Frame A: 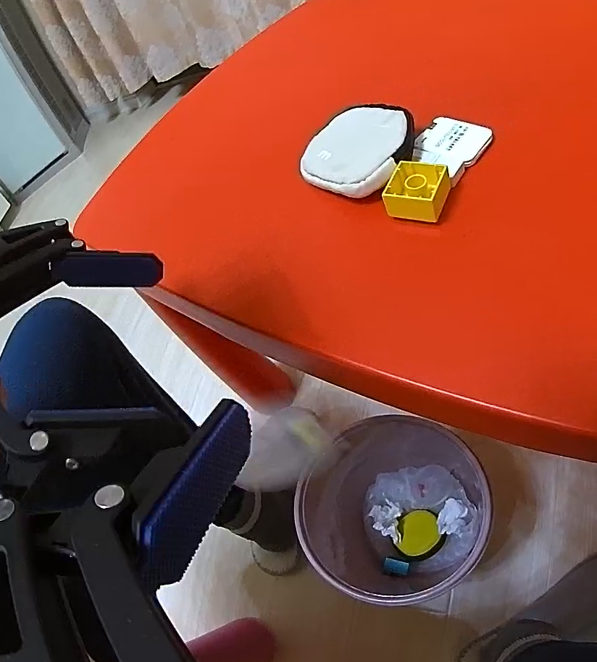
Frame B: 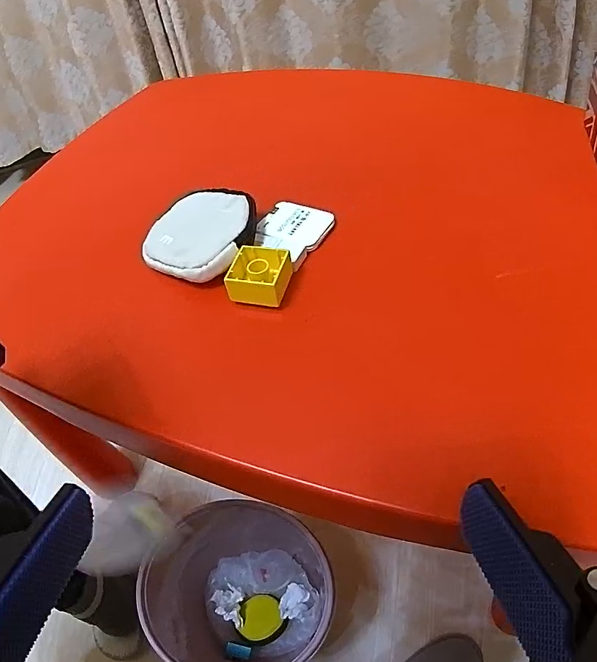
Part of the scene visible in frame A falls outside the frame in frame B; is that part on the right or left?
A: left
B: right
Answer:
A
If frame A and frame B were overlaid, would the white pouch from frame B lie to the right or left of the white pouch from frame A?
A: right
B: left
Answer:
B
